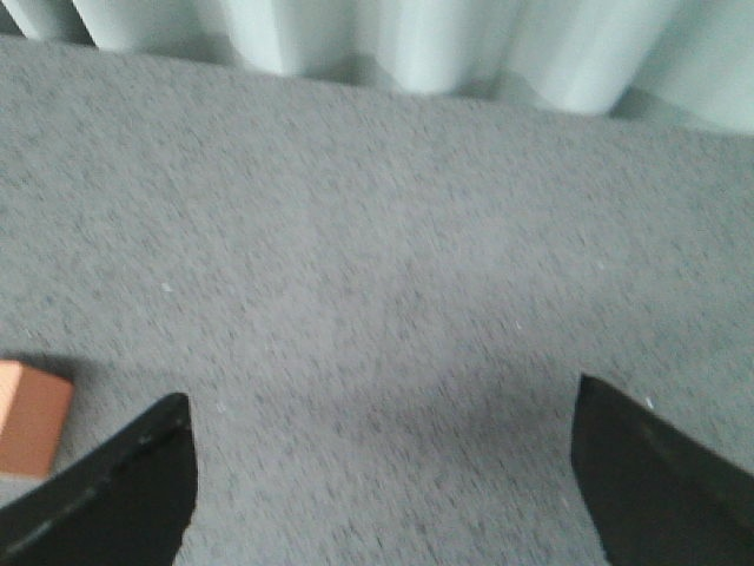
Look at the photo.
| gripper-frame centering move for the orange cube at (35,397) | 19.6 centimeters left / 11.4 centimeters down |
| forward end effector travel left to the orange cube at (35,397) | 18.6 centimeters |
